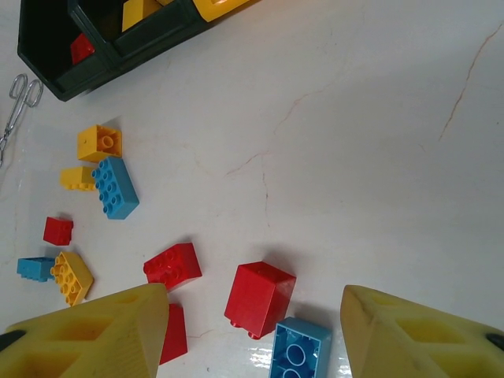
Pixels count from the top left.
To put the large red brick at pixel [260, 298] where the small red brick at pixel [81, 47] is, should it go right or left in the photo?

left

To get to the small red brick at pixel [81, 47], must the blue brick at pixel [299, 353] move right or left in the picture?

left

Should the gripper go down or up in the frame to widen its gap from the blue brick at pixel [299, 353]?

up

If the robot picked up the small red brick at pixel [81, 47] and carried it to the large red brick at pixel [260, 298], would that object end up farther from the camera or closer to it than where it started?

closer

